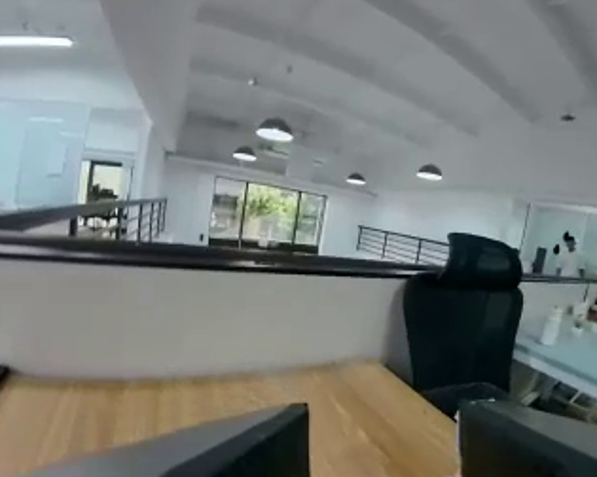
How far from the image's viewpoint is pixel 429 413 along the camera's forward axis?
49.6 centimetres

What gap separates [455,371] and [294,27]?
454.1 cm

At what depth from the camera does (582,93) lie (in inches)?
104.26

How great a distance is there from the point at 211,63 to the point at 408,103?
355.2 cm

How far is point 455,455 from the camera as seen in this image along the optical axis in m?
0.369

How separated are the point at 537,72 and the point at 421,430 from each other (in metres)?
4.719

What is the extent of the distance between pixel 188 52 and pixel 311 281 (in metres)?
5.240

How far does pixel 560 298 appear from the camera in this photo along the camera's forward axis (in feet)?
4.419

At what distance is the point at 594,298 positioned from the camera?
1.729 meters

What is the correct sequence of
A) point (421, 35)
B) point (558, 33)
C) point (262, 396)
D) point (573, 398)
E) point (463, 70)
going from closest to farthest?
point (262, 396)
point (573, 398)
point (558, 33)
point (421, 35)
point (463, 70)

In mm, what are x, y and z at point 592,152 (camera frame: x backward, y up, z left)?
(-3107, 1678, -4719)

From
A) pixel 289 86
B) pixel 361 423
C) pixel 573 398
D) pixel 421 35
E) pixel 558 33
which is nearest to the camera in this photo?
pixel 361 423

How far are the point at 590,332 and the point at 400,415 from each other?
152.1cm

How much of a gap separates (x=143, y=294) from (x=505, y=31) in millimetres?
4154

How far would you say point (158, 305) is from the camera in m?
0.586

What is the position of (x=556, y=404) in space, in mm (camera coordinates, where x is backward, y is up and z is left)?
(-1366, -1280, -1893)

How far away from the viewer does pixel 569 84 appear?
2.651 meters

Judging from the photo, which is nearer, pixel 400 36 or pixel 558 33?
pixel 558 33

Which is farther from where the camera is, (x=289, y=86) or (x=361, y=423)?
(x=289, y=86)

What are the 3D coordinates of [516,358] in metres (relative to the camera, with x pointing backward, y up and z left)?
(-0.884, -0.501, -0.879)

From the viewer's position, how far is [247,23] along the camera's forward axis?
376.7 cm

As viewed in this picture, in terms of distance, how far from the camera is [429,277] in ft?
2.579

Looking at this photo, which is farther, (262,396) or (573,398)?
(573,398)
